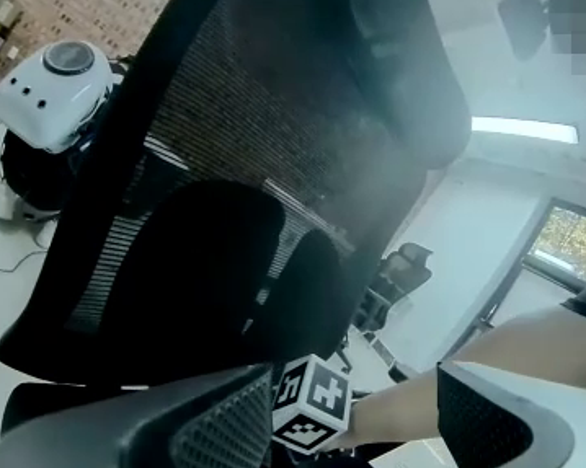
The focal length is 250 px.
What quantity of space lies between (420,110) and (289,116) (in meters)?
0.204

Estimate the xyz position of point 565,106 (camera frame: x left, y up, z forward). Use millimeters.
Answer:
(-2105, 1129, 1113)

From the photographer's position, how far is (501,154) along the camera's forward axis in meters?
2.146

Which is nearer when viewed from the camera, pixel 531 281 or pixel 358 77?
pixel 358 77

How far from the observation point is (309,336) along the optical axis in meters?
0.390

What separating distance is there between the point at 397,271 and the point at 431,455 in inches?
56.15

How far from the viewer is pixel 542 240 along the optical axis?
1735 mm

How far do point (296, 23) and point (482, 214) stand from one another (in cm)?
283.0

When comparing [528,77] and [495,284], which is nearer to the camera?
[528,77]

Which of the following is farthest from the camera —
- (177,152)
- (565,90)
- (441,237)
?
(441,237)

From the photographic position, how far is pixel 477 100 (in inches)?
73.39

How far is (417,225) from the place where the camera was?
2854mm

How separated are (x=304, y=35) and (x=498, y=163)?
321.4 cm

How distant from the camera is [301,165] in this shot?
293 mm

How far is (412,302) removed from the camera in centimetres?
240.7

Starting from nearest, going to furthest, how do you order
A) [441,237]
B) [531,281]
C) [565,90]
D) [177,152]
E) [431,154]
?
1. [177,152]
2. [431,154]
3. [565,90]
4. [531,281]
5. [441,237]

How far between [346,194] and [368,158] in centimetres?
6.3

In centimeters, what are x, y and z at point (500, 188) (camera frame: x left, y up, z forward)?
(-227.4, 56.6, 212.2)

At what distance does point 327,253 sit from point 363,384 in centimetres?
179.4

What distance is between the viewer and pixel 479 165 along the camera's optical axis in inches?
97.70

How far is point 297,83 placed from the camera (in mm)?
254

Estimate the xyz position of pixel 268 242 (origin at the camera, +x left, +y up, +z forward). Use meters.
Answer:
(0.028, -0.009, 0.288)

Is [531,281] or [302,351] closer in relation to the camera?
[302,351]
